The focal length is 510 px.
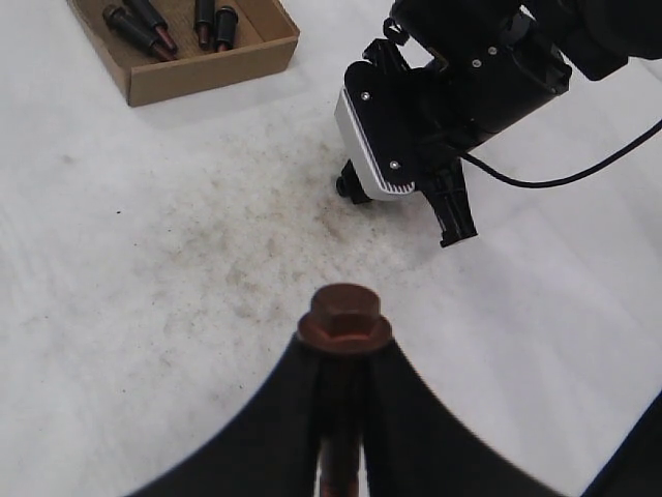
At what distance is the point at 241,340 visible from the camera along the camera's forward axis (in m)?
0.344

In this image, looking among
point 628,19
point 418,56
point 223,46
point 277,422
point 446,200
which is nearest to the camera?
point 277,422

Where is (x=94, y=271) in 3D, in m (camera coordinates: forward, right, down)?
(0.333, -0.154, 0.029)

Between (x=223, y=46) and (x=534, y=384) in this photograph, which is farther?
(x=223, y=46)

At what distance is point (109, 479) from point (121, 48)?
0.327 metres

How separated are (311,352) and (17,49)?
0.411 m

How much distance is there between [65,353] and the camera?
30.5 centimetres

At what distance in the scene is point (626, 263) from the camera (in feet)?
1.657

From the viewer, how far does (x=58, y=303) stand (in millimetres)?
317

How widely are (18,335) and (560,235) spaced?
451 millimetres

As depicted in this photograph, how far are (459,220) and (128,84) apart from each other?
0.864 feet

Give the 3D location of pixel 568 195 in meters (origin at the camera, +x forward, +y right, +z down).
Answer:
(0.528, 0.242, -0.032)

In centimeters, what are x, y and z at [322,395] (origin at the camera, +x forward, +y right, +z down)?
(10.2, -0.2, 3.4)

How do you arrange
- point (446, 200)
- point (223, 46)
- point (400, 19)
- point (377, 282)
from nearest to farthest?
point (400, 19) < point (446, 200) < point (377, 282) < point (223, 46)

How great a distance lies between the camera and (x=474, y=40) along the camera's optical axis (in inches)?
11.33

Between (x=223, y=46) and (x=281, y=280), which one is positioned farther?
(x=223, y=46)

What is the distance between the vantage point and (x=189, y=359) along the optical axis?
0.326 metres

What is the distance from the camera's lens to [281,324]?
1.177 ft

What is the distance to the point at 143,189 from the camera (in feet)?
1.226

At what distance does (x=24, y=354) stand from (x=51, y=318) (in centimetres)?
2.4

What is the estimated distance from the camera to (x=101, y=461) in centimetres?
28.5

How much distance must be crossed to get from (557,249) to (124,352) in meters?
0.383

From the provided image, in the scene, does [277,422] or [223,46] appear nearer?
[277,422]
